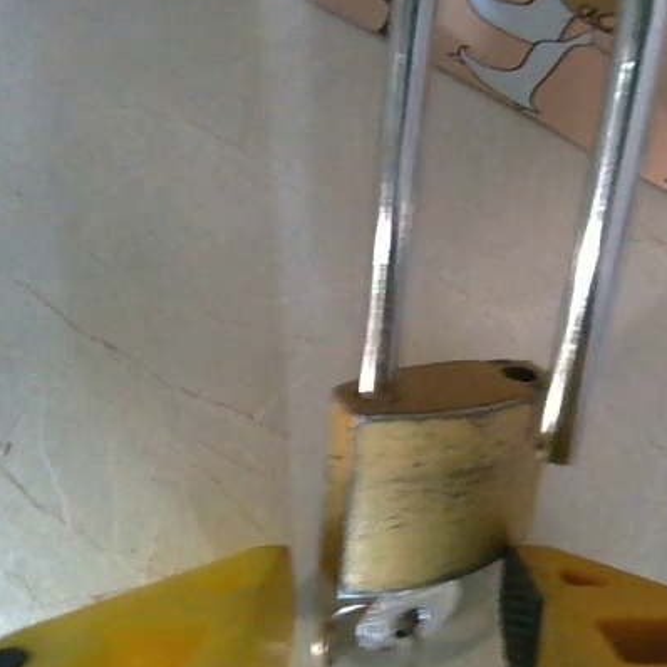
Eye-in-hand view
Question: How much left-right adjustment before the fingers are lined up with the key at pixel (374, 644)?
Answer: 0.4 cm to the left

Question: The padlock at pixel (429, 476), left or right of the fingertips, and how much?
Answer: 0.3 cm to the right

